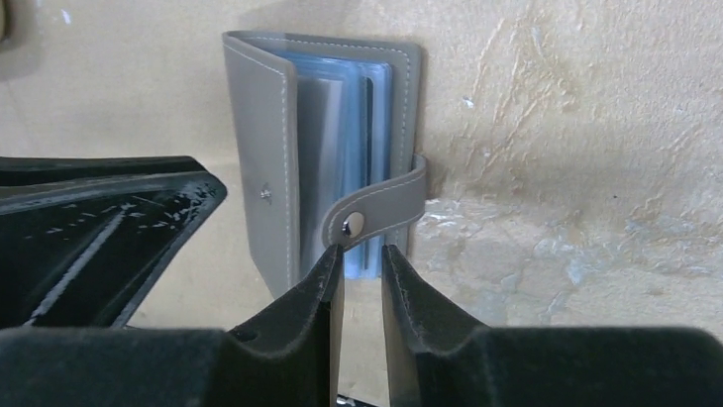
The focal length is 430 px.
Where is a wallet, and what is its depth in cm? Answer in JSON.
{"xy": [325, 90], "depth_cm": 15.6}
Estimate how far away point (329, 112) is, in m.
0.159
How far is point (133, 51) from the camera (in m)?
0.218
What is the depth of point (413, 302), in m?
0.093
